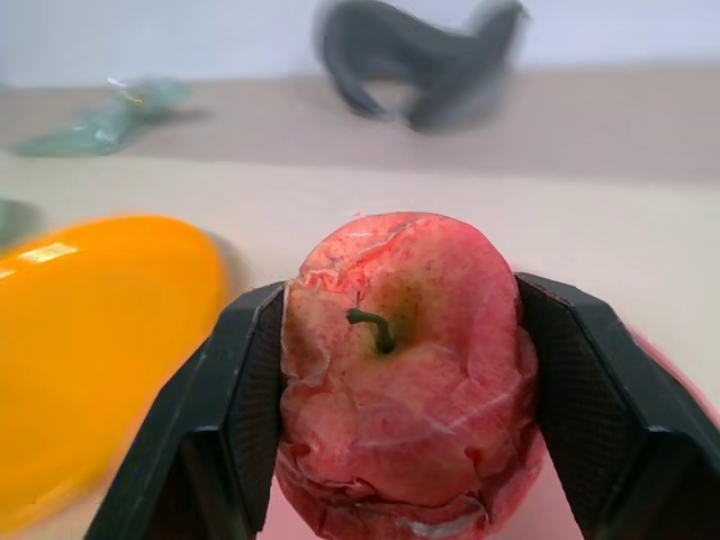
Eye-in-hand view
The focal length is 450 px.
pink-red apple (x, y) - (405, 336)
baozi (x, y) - Not in the image
